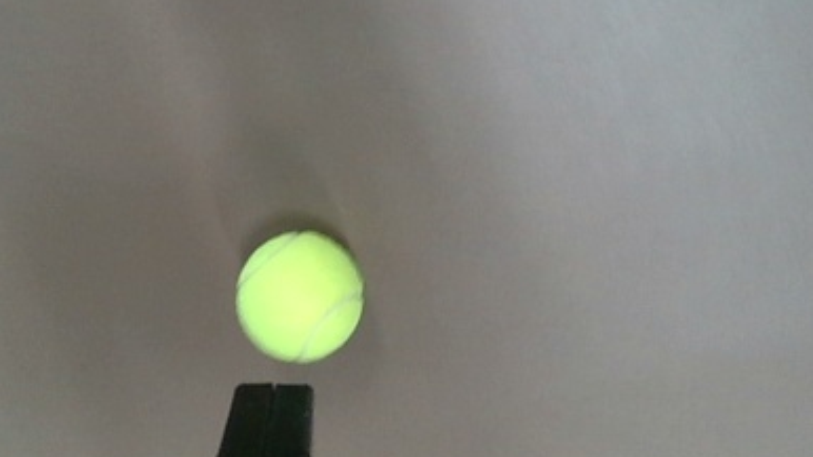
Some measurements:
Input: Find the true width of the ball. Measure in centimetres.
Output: 6.2
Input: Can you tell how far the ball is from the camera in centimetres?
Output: 39.8
